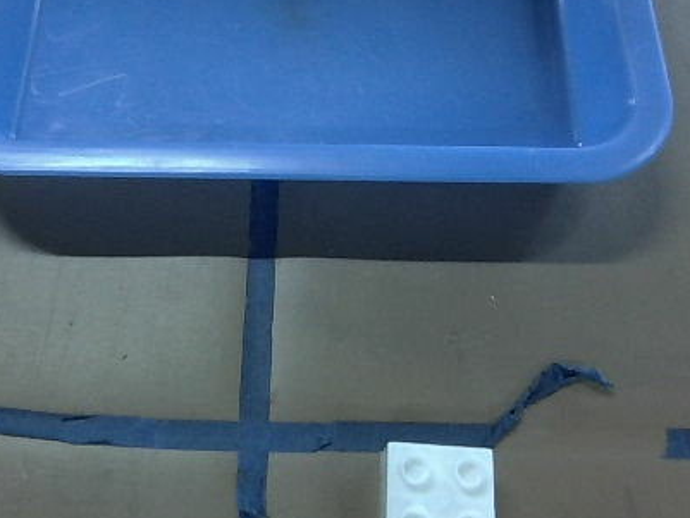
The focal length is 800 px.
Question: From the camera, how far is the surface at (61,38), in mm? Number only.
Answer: 322

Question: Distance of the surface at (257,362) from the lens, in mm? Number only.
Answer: 269

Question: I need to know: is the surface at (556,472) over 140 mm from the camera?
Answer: Yes.

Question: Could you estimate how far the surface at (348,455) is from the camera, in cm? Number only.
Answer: 25.7

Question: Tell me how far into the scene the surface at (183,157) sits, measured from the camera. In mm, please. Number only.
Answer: 264

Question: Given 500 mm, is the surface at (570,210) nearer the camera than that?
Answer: Yes.

